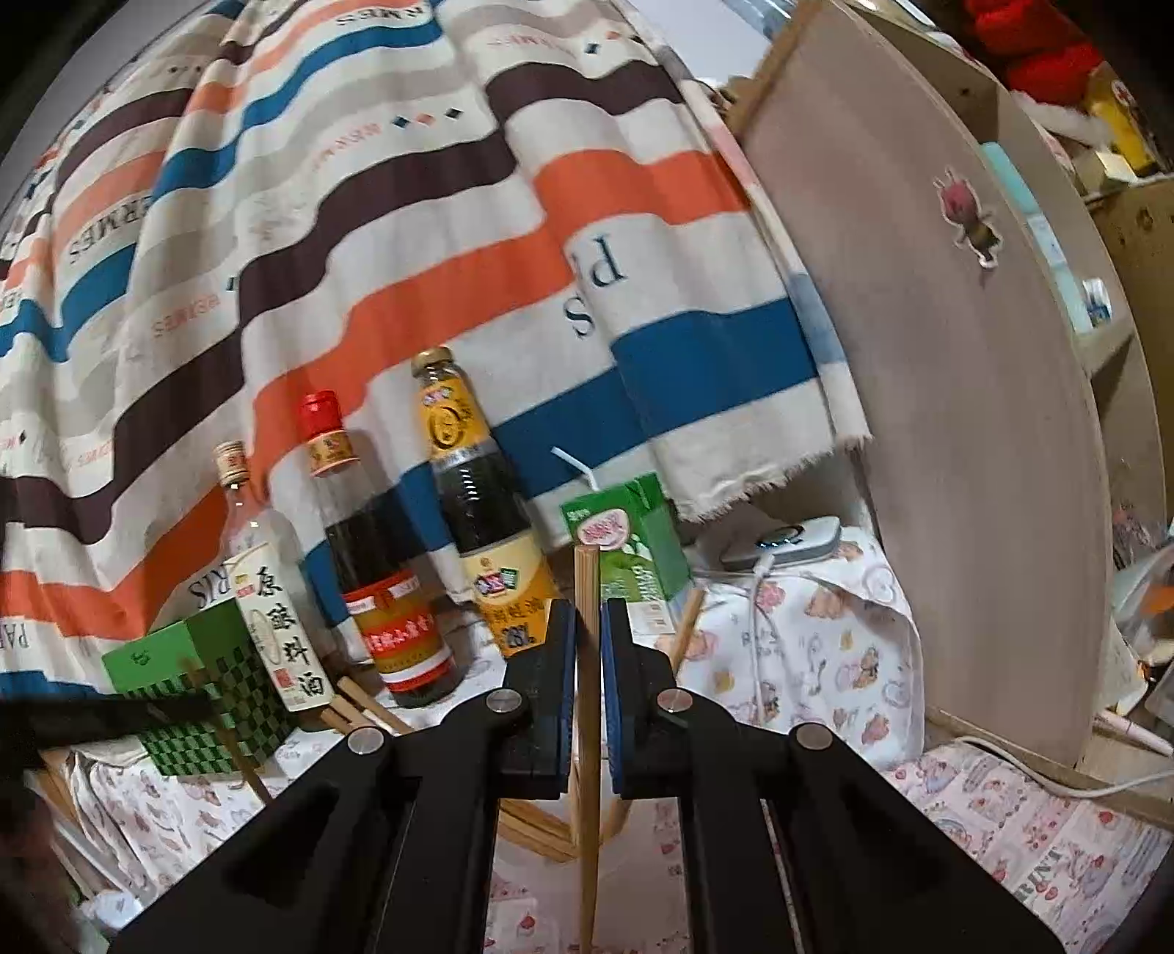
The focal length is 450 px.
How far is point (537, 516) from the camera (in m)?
0.359
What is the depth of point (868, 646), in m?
0.312
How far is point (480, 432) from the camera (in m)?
0.304
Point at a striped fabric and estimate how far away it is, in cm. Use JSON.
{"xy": [307, 194], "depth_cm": 30.3}
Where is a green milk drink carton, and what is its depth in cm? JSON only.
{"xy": [625, 521], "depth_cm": 29.6}
